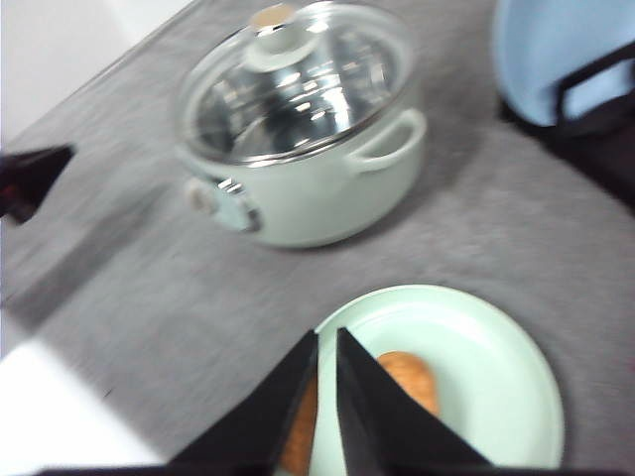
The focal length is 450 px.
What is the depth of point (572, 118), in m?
0.47
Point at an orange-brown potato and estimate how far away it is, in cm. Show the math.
Position in the image: (411, 372)
Opposite edges: (390, 352), (437, 399)
Size in the image = sqrt((437 - 390)^2 + (399 - 352)^2) = 66 px
Actual size ≈ 4.7 cm
Depth = focal length * actual size / size in the image = 450 * 4.7 / 66 = 32.0 cm
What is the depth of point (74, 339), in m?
0.48
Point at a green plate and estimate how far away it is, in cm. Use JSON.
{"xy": [499, 397], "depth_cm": 33.7}
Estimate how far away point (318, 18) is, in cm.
48.7
